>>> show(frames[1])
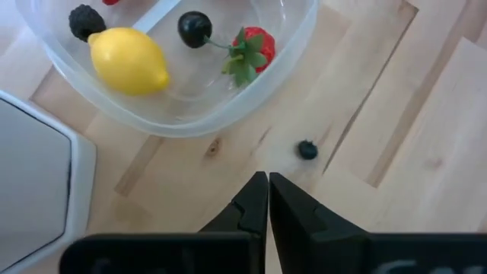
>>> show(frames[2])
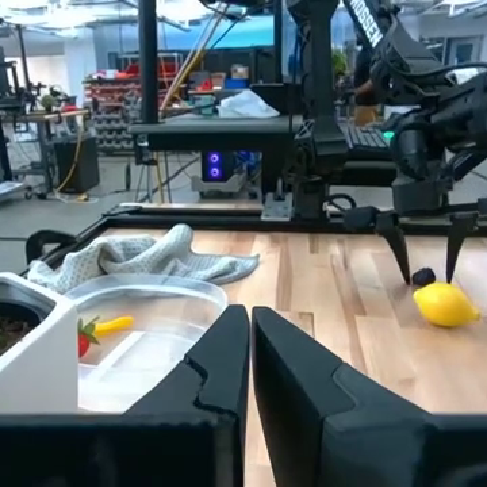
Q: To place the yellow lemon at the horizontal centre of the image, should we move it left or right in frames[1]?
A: Right
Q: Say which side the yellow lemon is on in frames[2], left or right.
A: Right
